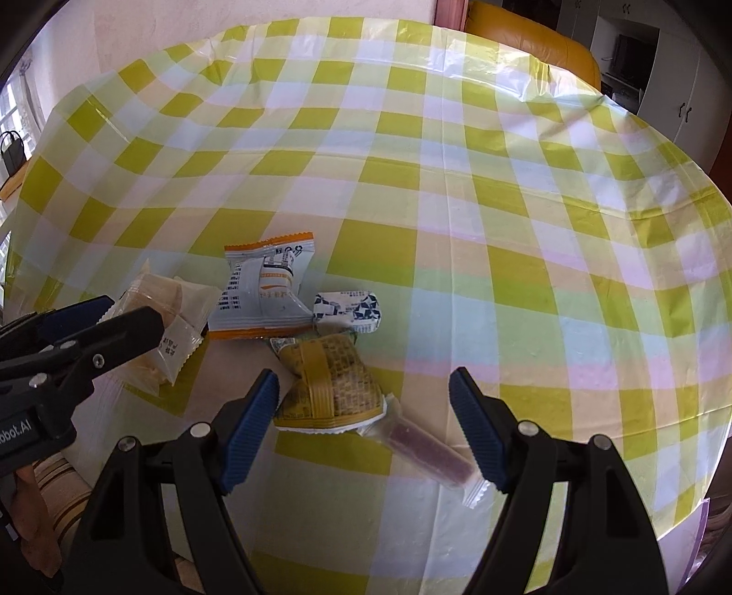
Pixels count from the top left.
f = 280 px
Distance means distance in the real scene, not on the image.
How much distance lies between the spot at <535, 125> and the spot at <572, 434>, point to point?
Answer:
39.6 cm
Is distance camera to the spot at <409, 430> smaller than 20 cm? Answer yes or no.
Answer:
yes
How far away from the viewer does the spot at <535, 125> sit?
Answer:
29.3 cm
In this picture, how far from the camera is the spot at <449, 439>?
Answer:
12.6 cm
